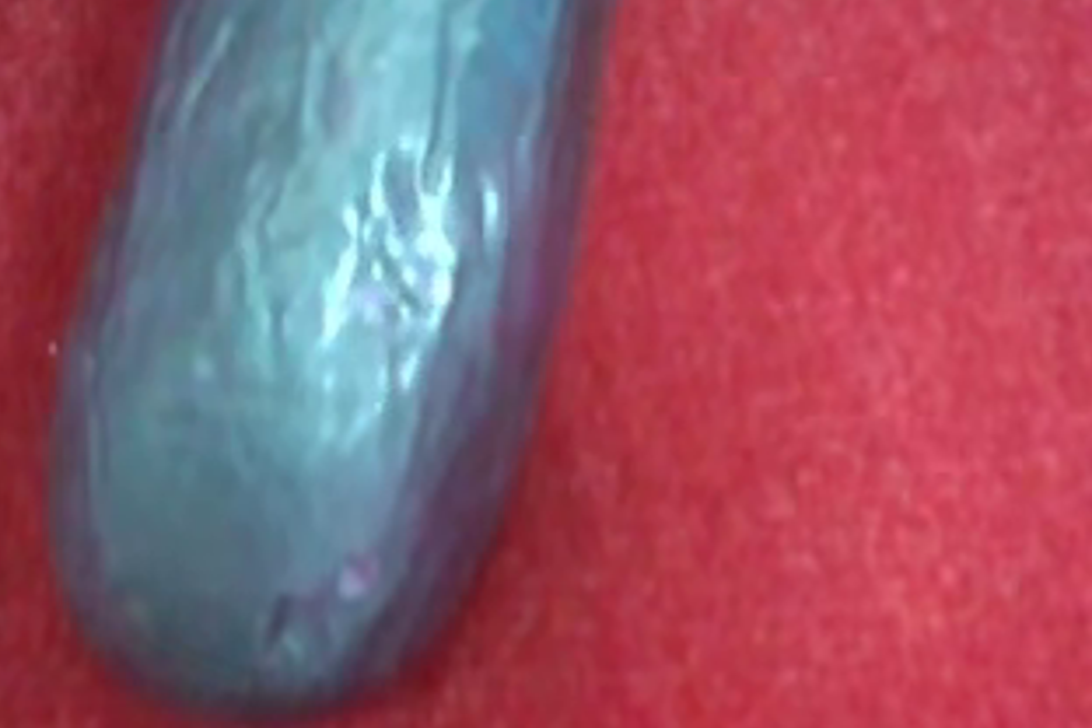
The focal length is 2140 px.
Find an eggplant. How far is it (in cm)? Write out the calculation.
Location: (313, 330)
Edges: (142, 96), (582, 210)
Size in pixels = √((582 - 142)² + (210 - 96)²) = 455 px
Physical size ≈ 4.1 cm
Distance from the camera = focal length × physical size / size in pixels = 2140 × 4.1 / 455 = 19.3 cm
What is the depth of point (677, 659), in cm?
22.7
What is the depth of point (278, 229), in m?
0.18
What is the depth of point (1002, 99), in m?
0.22
